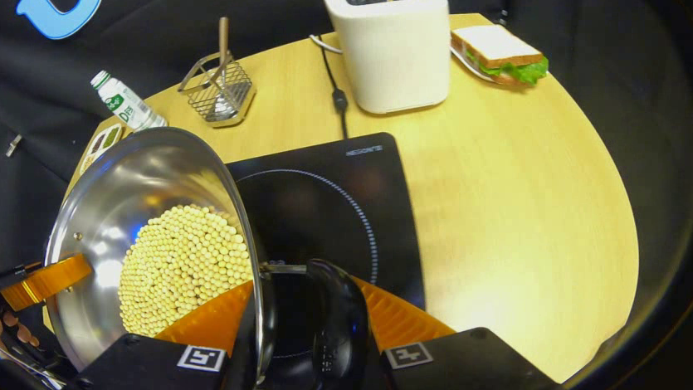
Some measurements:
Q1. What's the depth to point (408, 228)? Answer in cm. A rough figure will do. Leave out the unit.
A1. 23

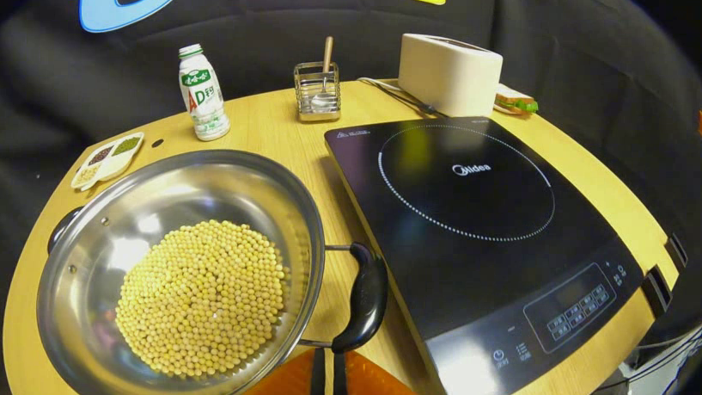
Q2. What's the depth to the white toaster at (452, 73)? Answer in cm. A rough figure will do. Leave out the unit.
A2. 40

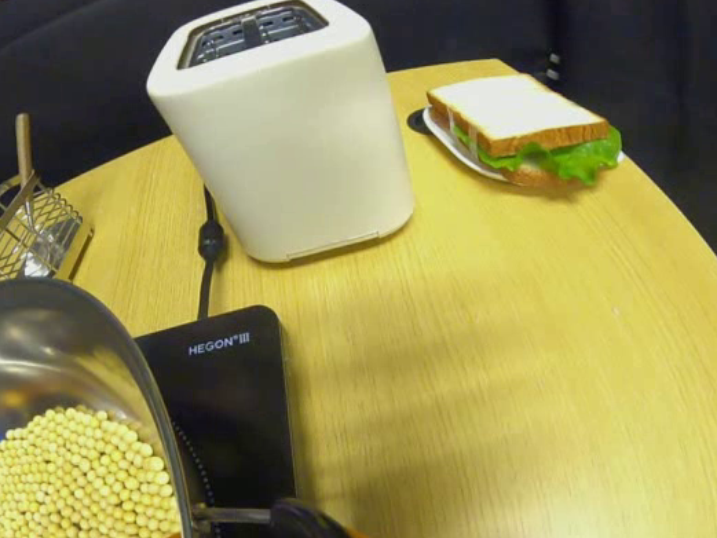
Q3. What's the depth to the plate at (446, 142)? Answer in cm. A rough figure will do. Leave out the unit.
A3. 37

